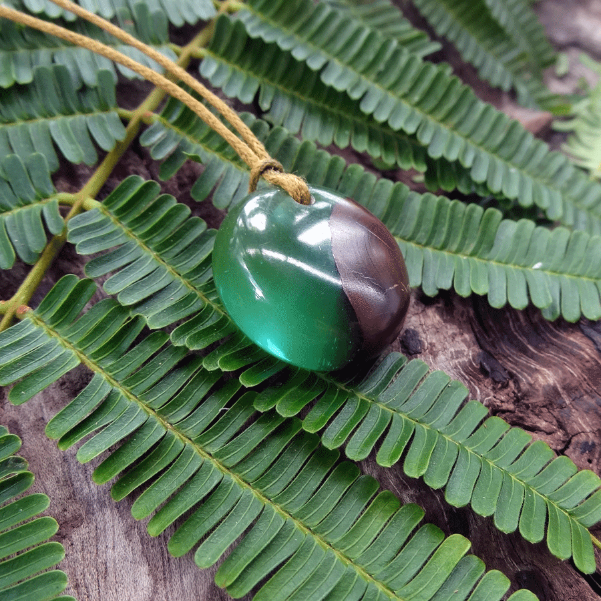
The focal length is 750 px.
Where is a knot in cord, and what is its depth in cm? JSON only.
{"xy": [280, 180], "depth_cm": 11.2}
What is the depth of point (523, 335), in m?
0.132
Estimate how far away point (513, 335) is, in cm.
13.2
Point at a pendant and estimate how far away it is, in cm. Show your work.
Pixel: (311, 278)
Edges: (220, 228), (401, 327)
Span in pixels = √((401 - 220)² + (327 - 228)²) = 206 px
True span ≈ 2.9 cm
Depth = focal length · true span / span in pixels = 750 · 2.9 / 206 = 10.6 cm
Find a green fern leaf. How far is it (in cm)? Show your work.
Pixel: (314, 104)
Edges: (210, 46), (486, 194)
Span in pixels = √((486 - 210)² + (194 - 46)²) = 313 px
True span ≈ 5.7 cm
Depth = focal length · true span / span in pixels = 750 · 5.7 / 313 = 13.7 cm
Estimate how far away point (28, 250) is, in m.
0.116
